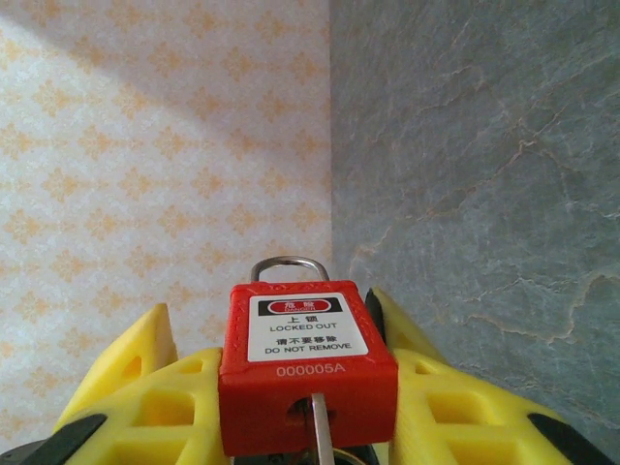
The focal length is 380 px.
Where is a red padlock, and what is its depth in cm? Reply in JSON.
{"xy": [302, 339], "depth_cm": 8.7}
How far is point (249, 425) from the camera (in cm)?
6.1
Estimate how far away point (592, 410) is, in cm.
21.0
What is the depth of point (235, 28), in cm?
67.7
